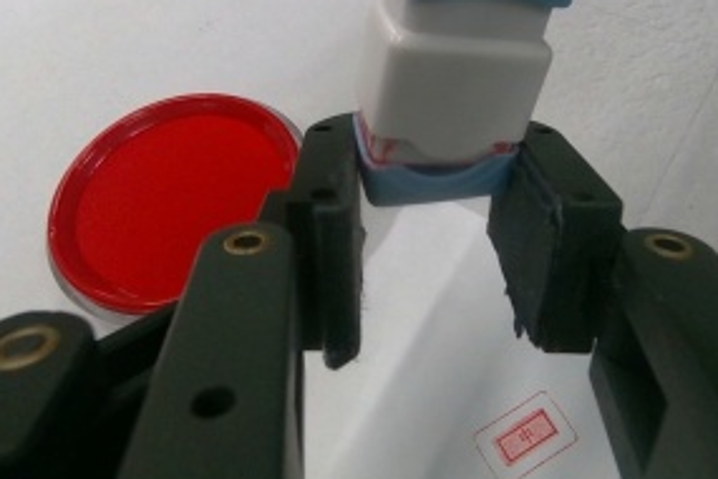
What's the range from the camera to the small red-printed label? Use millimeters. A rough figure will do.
roughly 131 mm
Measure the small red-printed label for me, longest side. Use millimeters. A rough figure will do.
roughly 23 mm
